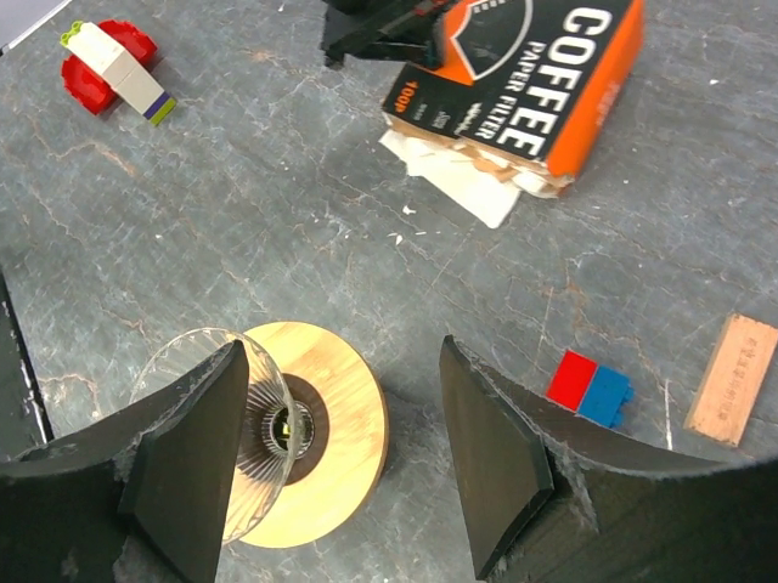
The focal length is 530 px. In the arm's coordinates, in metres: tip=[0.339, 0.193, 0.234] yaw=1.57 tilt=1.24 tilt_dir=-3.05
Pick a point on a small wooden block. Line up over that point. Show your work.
Small wooden block: at (736, 371)
Spot straight below the gripper: (435, 424)
Error right in the picture ≈ 0.177 m
Error up in the picture ≈ 0.023 m
Picture right, in the arm's axes = (cos(yaw), sin(yaw)) = (cos(1.57), sin(1.57)) = (0.001, 1.000)
Picture up, in the arm's axes = (-sin(yaw), cos(yaw)) = (-1.000, 0.001)
Move = error right × picture right + error up × picture up = 0.177 × (0.001, 1.000) + 0.023 × (-1.000, 0.001) = (-0.023, 0.177) m
New position = tip + move = (0.339, 0.193) + (-0.023, 0.177) = (0.316, 0.370) m
Length of the move = √((-0.023)² + 0.177²) = 0.178 m
Lined up already (within 0.02 m)? 0.178 ≥ 0.02, so no
